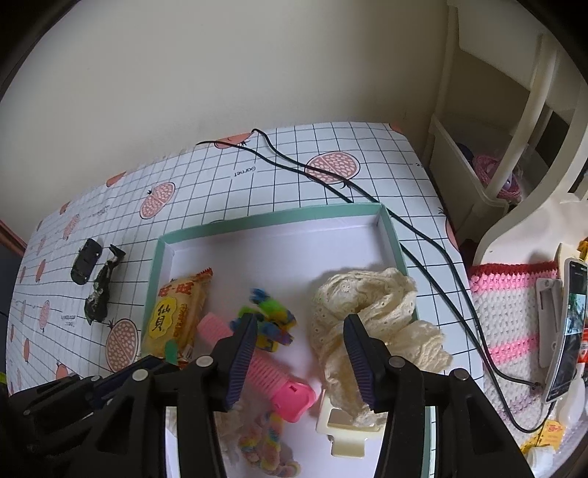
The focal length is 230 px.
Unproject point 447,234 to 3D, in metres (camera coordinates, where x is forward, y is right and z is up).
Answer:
(0.213, 0.169, 0.021)

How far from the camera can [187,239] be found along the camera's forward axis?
0.229m

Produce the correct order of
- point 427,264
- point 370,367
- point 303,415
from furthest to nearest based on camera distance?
point 427,264 > point 303,415 > point 370,367

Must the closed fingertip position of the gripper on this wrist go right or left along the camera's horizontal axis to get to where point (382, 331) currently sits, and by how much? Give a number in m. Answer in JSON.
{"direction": "right", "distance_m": 0.051}

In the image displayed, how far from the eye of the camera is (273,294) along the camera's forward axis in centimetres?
20.1

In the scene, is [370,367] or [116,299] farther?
[116,299]

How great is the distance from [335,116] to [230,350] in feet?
1.260

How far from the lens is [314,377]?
0.163 metres

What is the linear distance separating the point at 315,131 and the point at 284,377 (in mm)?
338

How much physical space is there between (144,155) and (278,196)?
0.331 meters

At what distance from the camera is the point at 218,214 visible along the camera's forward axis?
0.858 feet

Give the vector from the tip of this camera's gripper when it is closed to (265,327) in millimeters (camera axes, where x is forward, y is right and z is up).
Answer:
(33, -25, -19)

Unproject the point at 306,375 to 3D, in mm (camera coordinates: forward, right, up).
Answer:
(164, 8, -99)

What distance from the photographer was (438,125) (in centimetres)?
28.7

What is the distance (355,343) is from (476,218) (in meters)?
0.294

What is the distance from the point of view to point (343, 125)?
0.328 meters

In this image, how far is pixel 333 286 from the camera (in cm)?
17.3

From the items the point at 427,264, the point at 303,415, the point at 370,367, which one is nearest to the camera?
the point at 370,367

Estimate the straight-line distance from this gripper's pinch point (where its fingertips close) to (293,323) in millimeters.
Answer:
48

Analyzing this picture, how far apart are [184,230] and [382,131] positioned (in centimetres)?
33.0

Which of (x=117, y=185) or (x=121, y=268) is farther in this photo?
(x=117, y=185)

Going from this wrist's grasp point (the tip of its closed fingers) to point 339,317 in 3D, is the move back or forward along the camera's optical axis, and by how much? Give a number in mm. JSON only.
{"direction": "forward", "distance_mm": 31}

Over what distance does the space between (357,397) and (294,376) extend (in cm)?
7.0

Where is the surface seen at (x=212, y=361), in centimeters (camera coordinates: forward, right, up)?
(7.0, -3.0, -3.9)

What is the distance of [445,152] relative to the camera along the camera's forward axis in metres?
0.281

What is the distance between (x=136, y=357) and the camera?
0.183 metres

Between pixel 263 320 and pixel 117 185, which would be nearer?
pixel 263 320
